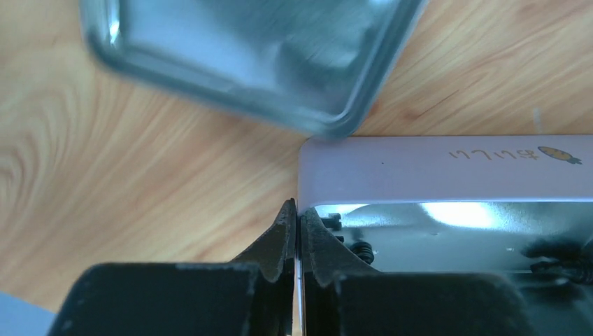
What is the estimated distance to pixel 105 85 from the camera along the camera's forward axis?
0.143 meters

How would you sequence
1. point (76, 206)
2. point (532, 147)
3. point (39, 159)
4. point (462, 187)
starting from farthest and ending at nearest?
point (76, 206) > point (39, 159) > point (532, 147) > point (462, 187)

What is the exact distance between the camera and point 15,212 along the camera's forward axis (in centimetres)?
19.5

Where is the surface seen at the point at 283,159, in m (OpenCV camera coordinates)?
(-0.010, -0.006, 0.167)

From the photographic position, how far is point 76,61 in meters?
0.136

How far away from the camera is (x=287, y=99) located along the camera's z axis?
141 millimetres

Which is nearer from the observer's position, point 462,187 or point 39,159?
point 462,187

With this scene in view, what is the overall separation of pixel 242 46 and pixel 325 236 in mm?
88

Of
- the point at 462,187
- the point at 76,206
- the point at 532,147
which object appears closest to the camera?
the point at 462,187

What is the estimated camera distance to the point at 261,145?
16.2 centimetres

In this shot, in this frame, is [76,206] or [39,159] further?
[76,206]

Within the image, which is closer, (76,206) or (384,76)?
(384,76)

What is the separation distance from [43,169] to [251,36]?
0.148 metres

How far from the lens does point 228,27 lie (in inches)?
4.95

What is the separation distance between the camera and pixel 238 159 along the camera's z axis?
167mm

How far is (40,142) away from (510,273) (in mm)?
279

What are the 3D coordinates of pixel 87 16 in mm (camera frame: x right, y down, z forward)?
(-86, -62, 119)

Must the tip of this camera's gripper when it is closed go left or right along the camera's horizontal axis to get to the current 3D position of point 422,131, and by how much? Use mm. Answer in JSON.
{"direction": "right", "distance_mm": 63}

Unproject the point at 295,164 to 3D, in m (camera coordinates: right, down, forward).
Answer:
(-0.004, -0.004, 0.168)

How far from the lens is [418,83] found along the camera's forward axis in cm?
14.0

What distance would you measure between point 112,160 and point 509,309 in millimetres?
190

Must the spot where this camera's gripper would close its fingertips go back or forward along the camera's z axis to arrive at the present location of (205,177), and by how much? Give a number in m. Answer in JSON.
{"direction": "forward", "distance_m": 0.026}

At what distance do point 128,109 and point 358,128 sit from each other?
0.116m

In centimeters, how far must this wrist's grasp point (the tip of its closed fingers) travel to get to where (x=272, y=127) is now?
4.2

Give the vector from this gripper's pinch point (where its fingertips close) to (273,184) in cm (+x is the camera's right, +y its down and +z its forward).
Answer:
(-1.5, -1.0, 2.8)

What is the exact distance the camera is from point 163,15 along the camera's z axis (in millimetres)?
123

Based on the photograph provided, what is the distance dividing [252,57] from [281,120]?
31 millimetres
